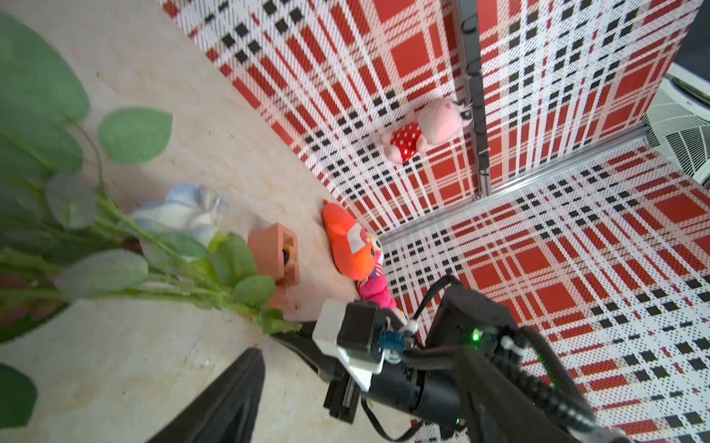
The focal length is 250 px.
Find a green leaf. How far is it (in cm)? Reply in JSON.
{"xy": [134, 131], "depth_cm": 15.8}
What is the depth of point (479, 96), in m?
0.580
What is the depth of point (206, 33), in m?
0.461
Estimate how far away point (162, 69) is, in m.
0.345
